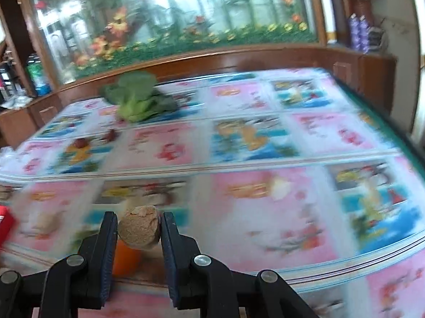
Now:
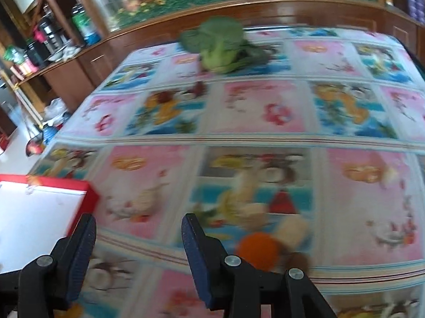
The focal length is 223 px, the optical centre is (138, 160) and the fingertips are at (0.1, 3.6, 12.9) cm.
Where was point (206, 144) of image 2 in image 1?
[105, 179]
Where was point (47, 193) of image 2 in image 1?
out of view
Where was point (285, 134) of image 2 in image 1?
[173, 166]
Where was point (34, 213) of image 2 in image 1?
out of view
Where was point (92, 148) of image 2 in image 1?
[18, 184]
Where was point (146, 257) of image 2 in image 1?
[40, 265]
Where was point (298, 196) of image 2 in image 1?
[174, 215]
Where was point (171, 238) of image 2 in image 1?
[60, 251]
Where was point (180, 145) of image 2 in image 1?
[84, 180]
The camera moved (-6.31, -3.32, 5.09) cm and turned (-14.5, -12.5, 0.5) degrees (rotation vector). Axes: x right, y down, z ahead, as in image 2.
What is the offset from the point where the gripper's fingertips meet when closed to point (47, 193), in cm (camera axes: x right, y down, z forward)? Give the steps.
In image 1: out of view, so can't triangulate
Depth: about 31.7 cm
Right of the camera: about -13.9 cm
Down from the camera: about 5.0 cm
From the fingertips = (right, down, depth) - fingertips = (-13.9, 5.0, 31.7) - (0.1, 3.6, 12.9) = (-14.0, 1.4, 18.8) cm
Is that point where the fingertips would close? no
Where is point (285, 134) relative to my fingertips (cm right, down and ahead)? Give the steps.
In image 1: (173, 166)
Lens distortion: too large to triangulate
Depth: about 21.6 cm
Right of the camera: about 17.0 cm
Down from the camera: about -3.0 cm
From the fingertips = (right, down, depth) - fingertips = (17.0, -3.0, 21.6) - (0.1, 3.6, 12.9) = (16.9, -6.6, 8.7) cm
Is that point where the fingertips would close? no
